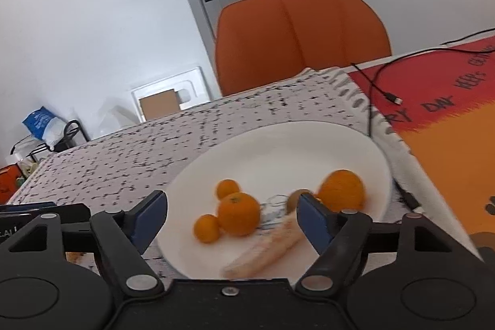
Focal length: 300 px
Q: will need to grip the orange located at x=238, y=210, how wide is it
(A) 0.07 meters
(B) 0.04 meters
A: B
Q: Say which is more distant from the camera: the yellowish fruit located at x=207, y=226 or the white plate.
(A) the yellowish fruit
(B) the white plate
A: B
